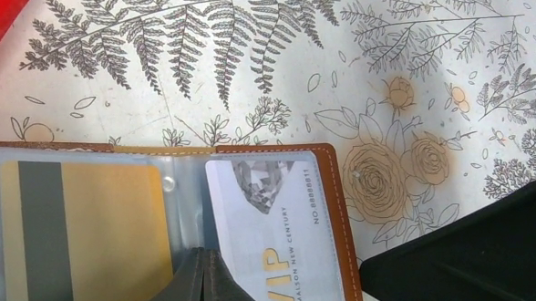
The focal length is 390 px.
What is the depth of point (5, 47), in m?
0.15
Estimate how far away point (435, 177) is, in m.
0.21
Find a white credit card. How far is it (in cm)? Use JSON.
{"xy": [267, 195], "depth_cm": 15.7}
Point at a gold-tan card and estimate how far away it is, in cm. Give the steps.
Position in the image: (87, 259)
Edges: (3, 244), (168, 244)
Size in the image = 168 − 3 = 165 px
True size ≈ 5.2 cm
Depth = focal length × true size ÷ size in the image = 390 × 5.2 ÷ 165 = 12.3 cm
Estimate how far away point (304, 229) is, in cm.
16.1
